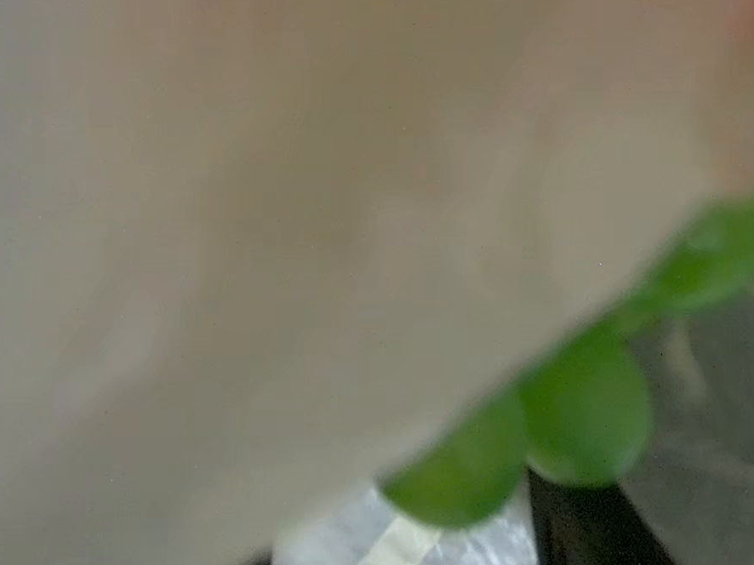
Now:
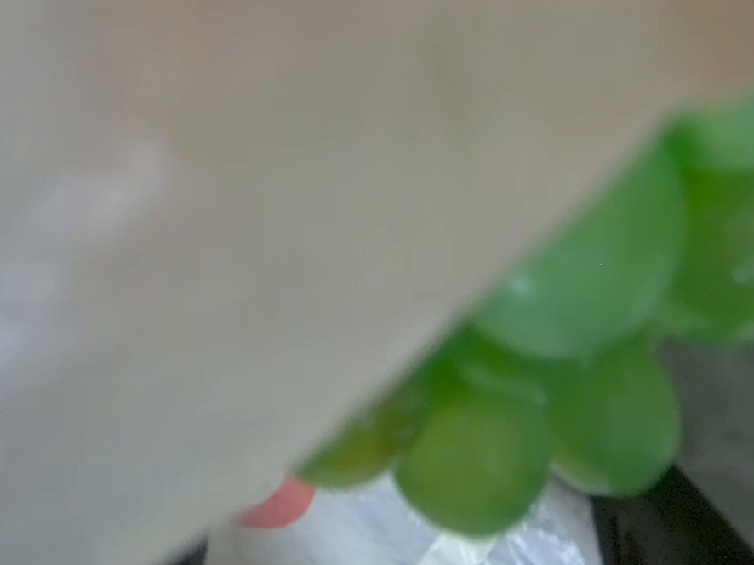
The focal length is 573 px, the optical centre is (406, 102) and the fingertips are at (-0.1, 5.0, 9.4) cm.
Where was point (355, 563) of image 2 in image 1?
[311, 549]
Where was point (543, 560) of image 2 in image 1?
[493, 543]
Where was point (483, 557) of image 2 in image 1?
[435, 541]
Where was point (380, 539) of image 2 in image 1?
[336, 524]
